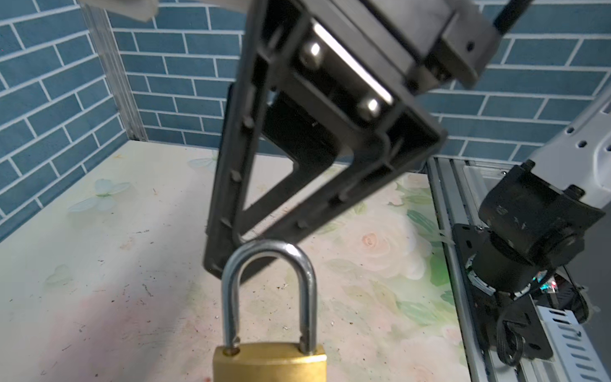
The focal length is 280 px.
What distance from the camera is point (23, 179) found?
0.469 meters

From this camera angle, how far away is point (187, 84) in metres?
0.670

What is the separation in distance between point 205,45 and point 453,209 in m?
0.573

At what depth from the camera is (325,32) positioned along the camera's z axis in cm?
8.1

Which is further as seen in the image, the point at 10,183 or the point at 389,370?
the point at 10,183

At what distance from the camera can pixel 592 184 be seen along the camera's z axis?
0.291 metres

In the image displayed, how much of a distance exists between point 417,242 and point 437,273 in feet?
0.190

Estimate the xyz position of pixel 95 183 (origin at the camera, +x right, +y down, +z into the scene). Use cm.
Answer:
(-44.1, -1.4, 54.6)

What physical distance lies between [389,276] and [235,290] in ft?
1.196

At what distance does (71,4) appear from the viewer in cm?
56.6

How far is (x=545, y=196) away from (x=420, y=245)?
173 mm

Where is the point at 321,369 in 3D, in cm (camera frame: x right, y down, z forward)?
(0.5, 5.1, 8.1)

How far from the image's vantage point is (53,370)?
266mm

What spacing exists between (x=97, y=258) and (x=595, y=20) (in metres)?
0.827

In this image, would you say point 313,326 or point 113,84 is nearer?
point 313,326

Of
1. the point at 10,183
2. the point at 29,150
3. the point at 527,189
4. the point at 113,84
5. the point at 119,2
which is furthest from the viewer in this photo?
the point at 113,84

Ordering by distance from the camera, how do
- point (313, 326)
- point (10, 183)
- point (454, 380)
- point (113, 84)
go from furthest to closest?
point (113, 84), point (10, 183), point (454, 380), point (313, 326)

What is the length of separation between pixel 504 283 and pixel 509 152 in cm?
35.8

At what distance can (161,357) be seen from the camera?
29.0 centimetres

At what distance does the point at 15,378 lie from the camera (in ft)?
0.836

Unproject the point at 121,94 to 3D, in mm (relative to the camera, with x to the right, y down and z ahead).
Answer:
(-457, -221, 682)

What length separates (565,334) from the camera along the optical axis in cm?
35.6

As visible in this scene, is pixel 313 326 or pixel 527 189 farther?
pixel 527 189
